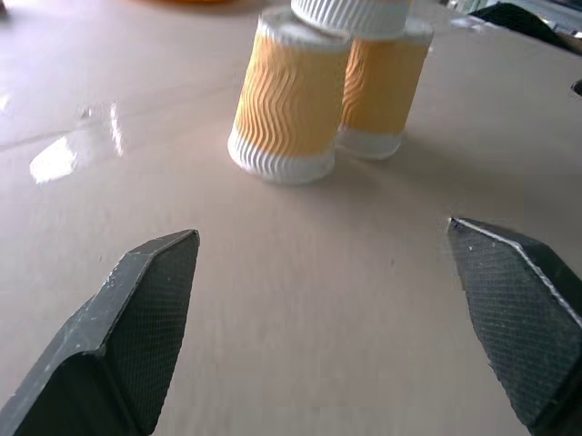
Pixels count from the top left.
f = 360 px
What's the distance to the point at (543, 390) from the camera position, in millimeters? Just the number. 64
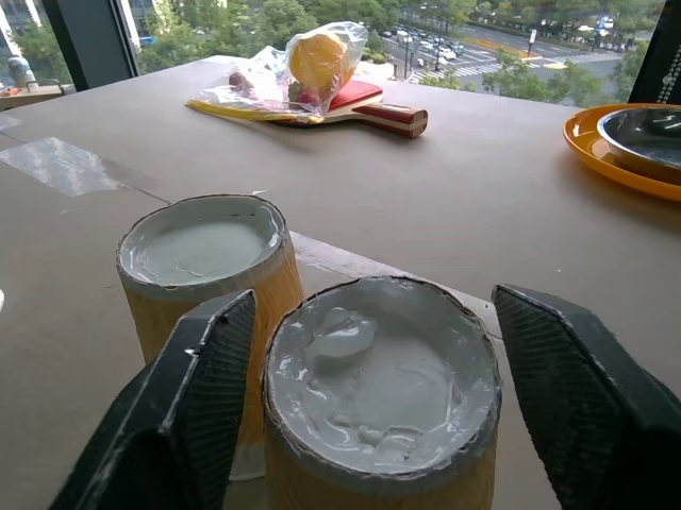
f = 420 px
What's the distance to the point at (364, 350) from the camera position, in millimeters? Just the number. 98
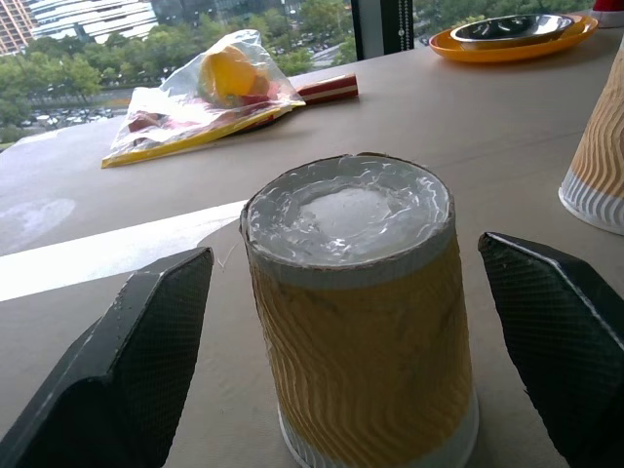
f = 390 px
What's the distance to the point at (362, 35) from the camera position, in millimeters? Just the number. 980
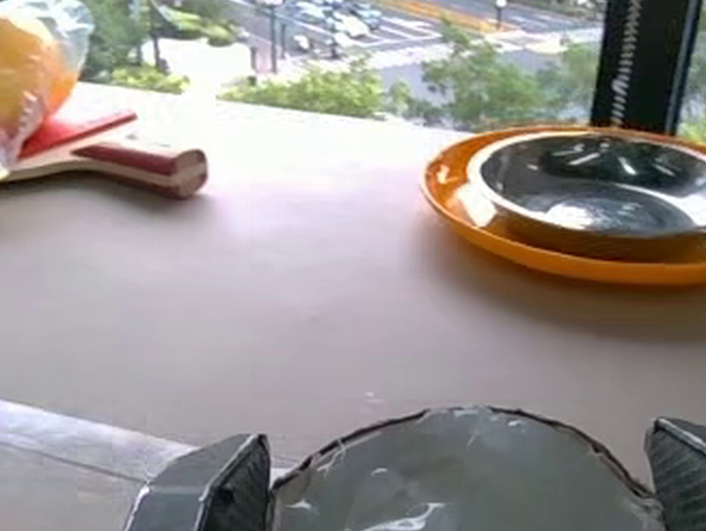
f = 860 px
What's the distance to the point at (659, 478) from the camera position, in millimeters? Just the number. 101
